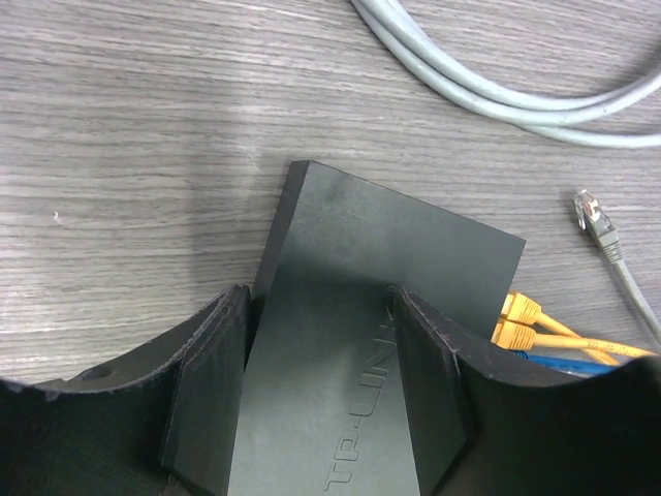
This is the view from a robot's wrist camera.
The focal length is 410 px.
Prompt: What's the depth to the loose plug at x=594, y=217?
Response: Relative to the camera, the loose plug at x=594, y=217 sits at a depth of 195 millimetres.

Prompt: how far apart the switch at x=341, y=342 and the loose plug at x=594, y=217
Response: The actual distance between the switch at x=341, y=342 and the loose plug at x=594, y=217 is close to 142 millimetres.

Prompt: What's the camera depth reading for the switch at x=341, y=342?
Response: The estimated depth of the switch at x=341, y=342 from the camera is 147 millimetres.

